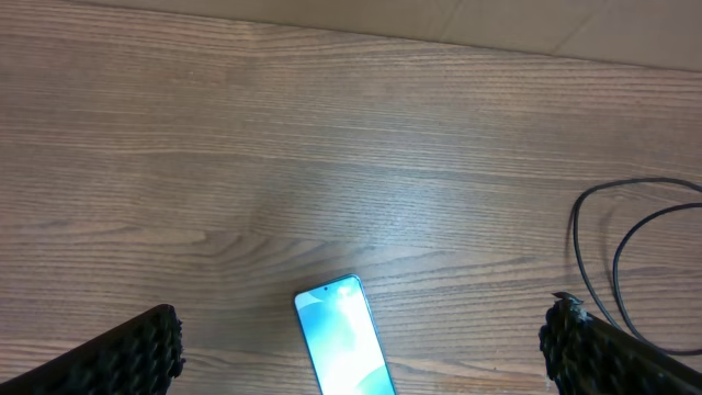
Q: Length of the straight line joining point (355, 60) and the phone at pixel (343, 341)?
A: 325 mm
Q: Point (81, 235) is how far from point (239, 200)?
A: 170 mm
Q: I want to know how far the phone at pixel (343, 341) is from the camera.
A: 381 mm
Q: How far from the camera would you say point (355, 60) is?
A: 433 mm
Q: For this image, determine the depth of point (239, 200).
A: 399 mm
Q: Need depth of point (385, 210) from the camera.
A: 411 mm
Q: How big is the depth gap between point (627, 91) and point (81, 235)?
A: 82 mm
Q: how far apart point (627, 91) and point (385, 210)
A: 361 mm
